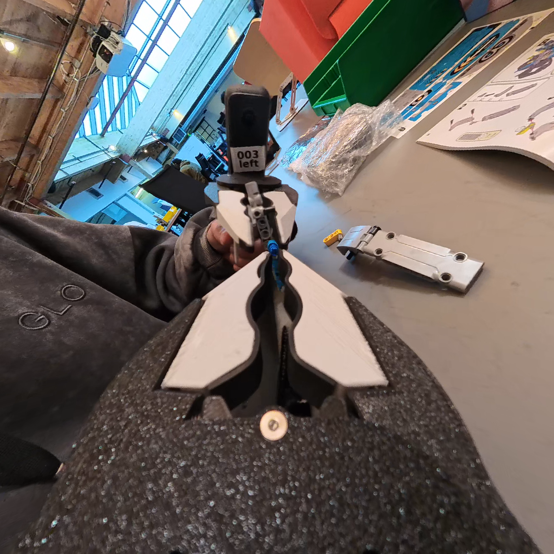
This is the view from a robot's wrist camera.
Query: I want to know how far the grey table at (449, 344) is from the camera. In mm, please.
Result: 137 millimetres.
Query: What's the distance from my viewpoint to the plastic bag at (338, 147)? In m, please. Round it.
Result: 0.32 metres.
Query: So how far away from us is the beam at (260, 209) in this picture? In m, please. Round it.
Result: 0.16 metres.
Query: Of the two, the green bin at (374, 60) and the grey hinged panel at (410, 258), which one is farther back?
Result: The green bin.
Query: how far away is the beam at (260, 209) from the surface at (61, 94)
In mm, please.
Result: 5873 millimetres.
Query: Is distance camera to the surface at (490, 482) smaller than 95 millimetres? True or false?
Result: True.
